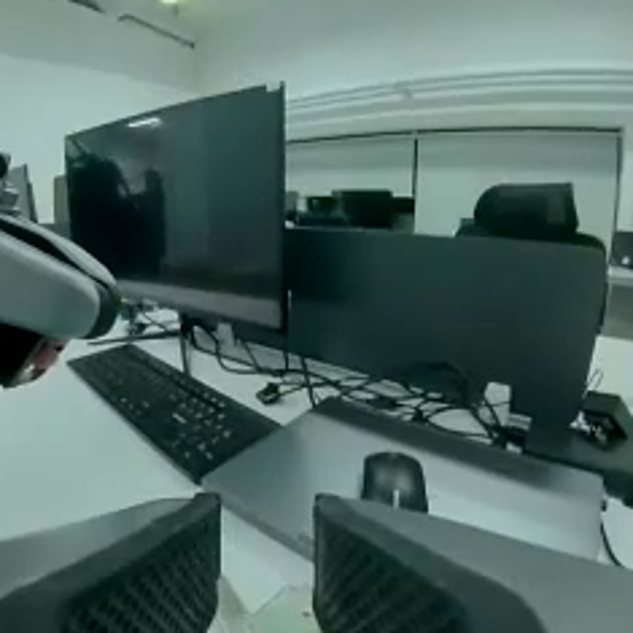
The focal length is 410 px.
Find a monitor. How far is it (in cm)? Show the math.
Position in the image: (171, 192)
Opposite edges: (175, 106), (175, 308)
Apparent size = 308 - 106 = 202 px
Actual size ~ 35.7 cm
Distance = focal length * actual size / apparent size = 410 * 35.7 / 202 = 72.5 cm
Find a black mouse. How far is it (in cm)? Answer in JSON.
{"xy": [394, 480], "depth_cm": 33.8}
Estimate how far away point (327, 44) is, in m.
3.465
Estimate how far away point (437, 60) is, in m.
2.908
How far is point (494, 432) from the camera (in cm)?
49.0
